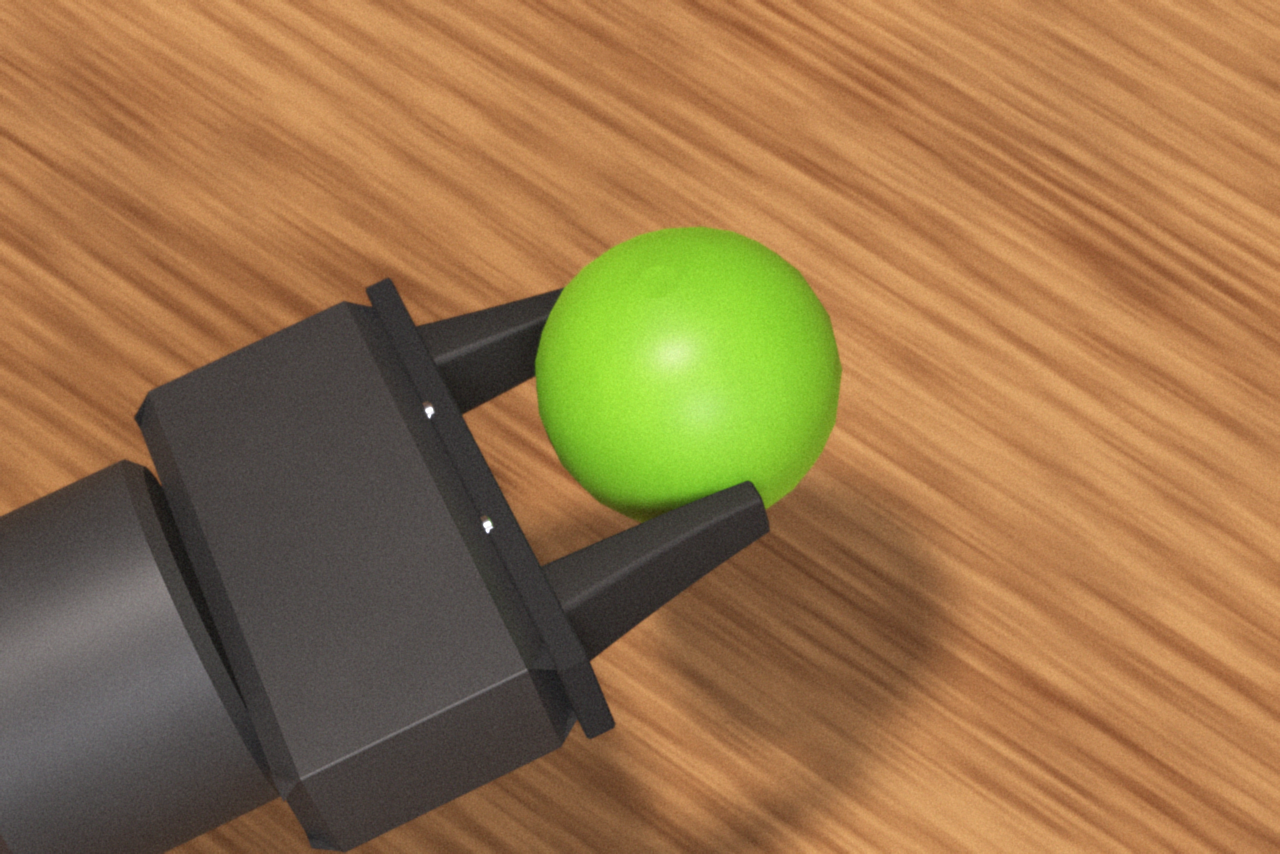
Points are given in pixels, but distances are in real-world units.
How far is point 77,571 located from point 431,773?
74mm

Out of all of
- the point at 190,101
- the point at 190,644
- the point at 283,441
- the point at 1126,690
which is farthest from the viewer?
the point at 190,101

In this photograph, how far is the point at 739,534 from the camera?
0.474m

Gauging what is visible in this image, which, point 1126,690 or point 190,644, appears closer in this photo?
point 190,644

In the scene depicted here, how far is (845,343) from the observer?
2.029 ft

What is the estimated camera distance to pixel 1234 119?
2.064 feet

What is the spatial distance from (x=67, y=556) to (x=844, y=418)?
21.9cm

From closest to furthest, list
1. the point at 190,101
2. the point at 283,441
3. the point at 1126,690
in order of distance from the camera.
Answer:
the point at 283,441 → the point at 1126,690 → the point at 190,101

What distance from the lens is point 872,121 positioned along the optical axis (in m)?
0.636

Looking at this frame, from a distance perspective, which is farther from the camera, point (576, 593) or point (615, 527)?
point (615, 527)

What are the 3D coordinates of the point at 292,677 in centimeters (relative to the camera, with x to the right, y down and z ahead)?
(-6.3, 4.6, 45.8)

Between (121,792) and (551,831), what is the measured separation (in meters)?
0.152

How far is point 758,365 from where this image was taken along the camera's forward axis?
0.468 metres

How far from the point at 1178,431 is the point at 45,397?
0.918 ft

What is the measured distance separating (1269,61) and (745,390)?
0.233 meters

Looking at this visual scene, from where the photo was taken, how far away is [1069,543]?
1.963 ft

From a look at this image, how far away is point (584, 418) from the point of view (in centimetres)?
47.4

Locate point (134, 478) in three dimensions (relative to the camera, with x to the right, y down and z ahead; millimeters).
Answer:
(-95, 10, 472)

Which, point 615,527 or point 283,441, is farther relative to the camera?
point 615,527

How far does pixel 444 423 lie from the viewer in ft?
1.617

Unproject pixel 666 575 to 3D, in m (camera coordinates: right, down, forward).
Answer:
(0.005, 0.028, 0.470)

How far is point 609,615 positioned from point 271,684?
63 millimetres

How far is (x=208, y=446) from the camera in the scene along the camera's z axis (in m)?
0.501
